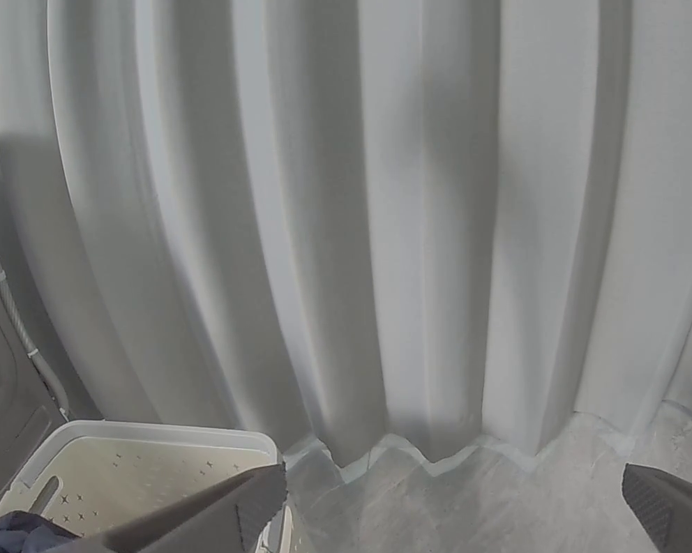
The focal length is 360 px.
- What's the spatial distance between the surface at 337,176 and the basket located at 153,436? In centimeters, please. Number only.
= 44.4
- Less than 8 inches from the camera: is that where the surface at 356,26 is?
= nope
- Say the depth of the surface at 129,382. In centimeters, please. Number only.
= 85.0
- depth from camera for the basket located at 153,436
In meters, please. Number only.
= 0.459
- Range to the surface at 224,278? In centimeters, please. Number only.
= 62.3
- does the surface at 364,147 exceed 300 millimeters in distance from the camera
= yep
